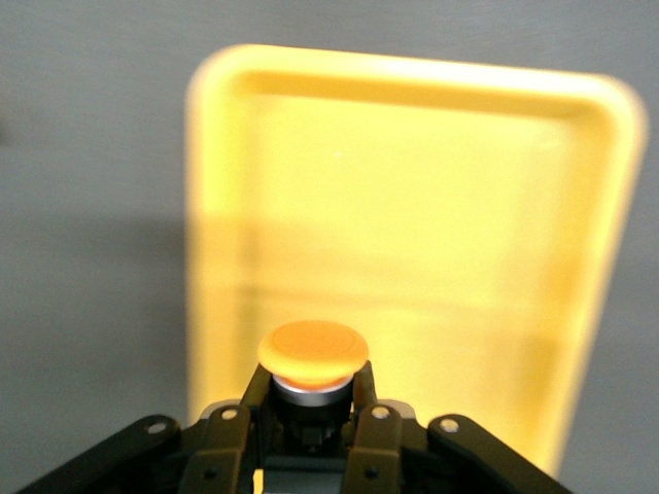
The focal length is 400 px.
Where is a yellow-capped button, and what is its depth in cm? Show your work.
Pixel: (312, 354)
Endpoints: (258, 355), (368, 355)
Size in the image = 368 − 258 = 110 px
Actual size ≈ 3.7 cm
Depth = focal length × actual size ÷ size in the image = 400 × 3.7 ÷ 110 = 13.5 cm
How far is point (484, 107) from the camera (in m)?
0.25
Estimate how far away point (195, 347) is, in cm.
30.8
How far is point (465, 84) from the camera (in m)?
0.23
